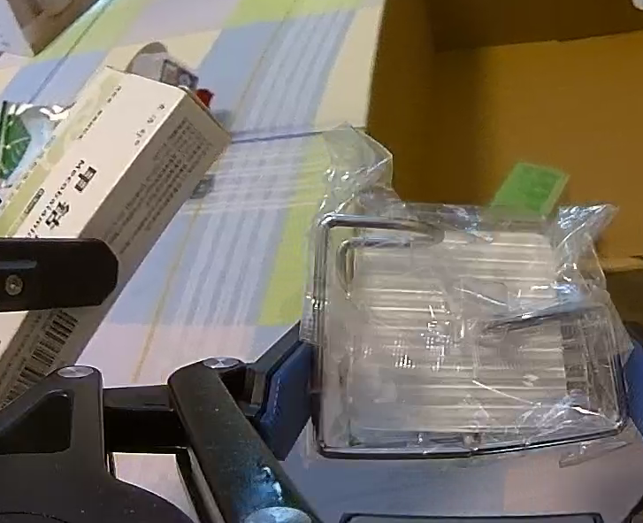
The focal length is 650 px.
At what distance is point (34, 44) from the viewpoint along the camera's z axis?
2.410ft

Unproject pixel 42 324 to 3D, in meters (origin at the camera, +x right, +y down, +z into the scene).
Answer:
(-0.082, 0.020, 0.182)

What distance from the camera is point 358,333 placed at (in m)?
0.13

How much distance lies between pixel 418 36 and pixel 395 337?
0.36m

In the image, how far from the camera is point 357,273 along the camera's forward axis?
13.6 cm

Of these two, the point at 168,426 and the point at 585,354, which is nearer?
the point at 168,426

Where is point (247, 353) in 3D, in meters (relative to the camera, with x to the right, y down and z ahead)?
(-0.045, 0.054, 0.388)

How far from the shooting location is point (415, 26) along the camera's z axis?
42.1 cm

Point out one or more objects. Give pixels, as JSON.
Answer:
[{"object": "clear plastic-wrapped case", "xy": [464, 324]}]

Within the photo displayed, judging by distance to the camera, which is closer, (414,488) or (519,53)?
(414,488)

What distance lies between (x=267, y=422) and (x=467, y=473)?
22.9 cm

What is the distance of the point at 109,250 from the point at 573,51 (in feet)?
1.36

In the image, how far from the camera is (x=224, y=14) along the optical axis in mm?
666

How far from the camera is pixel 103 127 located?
0.687ft

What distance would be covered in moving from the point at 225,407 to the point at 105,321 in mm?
375

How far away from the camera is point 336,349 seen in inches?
5.03

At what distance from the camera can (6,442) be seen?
0.08 meters

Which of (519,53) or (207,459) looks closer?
(207,459)
